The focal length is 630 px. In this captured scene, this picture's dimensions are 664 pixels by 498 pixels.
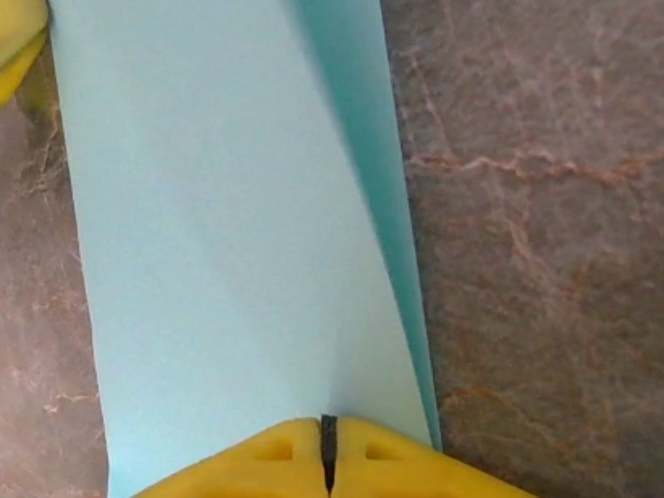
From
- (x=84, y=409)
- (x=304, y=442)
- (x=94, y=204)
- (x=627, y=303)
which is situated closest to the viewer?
(x=627, y=303)

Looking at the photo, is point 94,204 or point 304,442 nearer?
point 304,442

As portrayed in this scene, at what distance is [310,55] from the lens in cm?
8.4

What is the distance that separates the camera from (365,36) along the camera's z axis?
0.077m

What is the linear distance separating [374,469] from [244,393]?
4.0cm

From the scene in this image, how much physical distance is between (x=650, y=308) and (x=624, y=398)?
1.0 centimetres

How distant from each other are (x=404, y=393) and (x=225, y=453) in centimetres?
2.4

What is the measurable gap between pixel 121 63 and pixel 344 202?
61mm

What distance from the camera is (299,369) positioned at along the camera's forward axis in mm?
99

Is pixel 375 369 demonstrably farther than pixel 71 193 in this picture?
No

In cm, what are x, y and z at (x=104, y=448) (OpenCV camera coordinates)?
(-5.8, 5.1, 16.3)

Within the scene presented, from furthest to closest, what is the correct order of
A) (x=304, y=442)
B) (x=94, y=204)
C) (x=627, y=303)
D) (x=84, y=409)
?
(x=84, y=409) > (x=94, y=204) > (x=304, y=442) > (x=627, y=303)

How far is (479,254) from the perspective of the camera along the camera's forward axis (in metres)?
0.073

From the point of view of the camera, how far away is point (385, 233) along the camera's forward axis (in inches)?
3.19

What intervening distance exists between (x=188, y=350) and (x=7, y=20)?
0.256 ft

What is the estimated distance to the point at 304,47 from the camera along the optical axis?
0.276 feet

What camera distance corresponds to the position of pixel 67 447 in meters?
0.183

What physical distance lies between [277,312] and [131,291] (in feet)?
0.157

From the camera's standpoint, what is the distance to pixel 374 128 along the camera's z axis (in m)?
0.079

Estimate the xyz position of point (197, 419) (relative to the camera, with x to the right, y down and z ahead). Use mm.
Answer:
(-26, 33, 124)

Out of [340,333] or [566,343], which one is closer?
[566,343]

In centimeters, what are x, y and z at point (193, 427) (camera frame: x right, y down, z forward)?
(-2.7, 3.5, 12.6)

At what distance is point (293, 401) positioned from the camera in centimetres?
10.1
